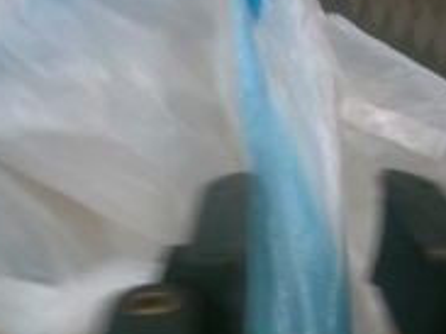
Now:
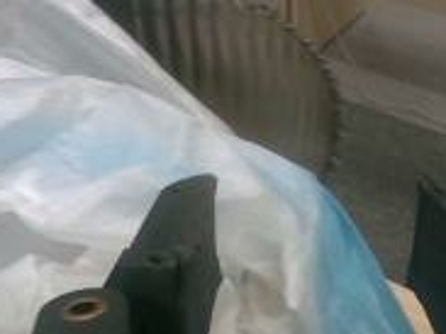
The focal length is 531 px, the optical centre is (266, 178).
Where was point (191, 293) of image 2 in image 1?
on the gripper
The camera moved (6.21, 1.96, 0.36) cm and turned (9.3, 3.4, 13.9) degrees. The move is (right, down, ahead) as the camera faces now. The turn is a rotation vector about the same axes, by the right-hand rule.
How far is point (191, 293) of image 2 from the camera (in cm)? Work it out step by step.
In image 1: it moves with the camera, so can't triangulate
Estimated depth ~ 7.7 cm
